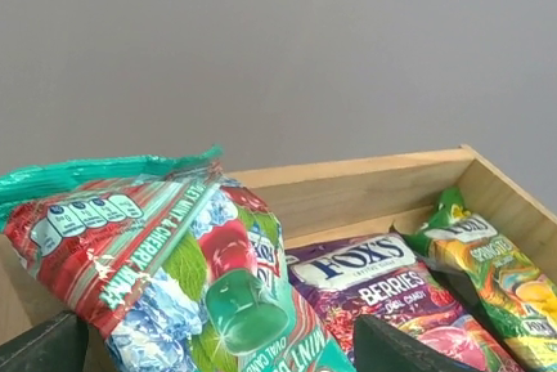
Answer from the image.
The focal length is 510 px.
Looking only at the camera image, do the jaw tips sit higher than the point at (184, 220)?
no
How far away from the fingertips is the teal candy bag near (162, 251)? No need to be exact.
3 cm
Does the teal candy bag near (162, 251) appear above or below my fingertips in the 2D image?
above
